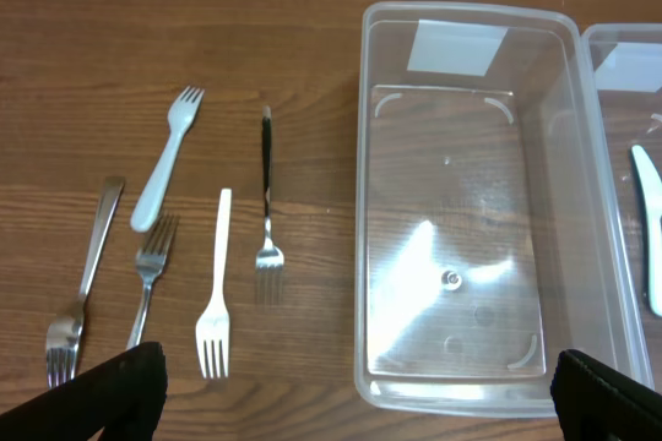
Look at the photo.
**Along the gripper's pointing direction, how far is the fingertip plane from the white plastic utensil at 656,201? Answer in a sentence.**
Only counting the approach direction, the white plastic utensil at 656,201 is forward of the fingertip plane by 28.8cm.

**Could you work out how far sideways the hand needs to shift to line up with the white plastic utensil at 656,201? Answer in a sentence.**
The lateral move that lines the hand up with the white plastic utensil at 656,201 is 29.0cm to the right.

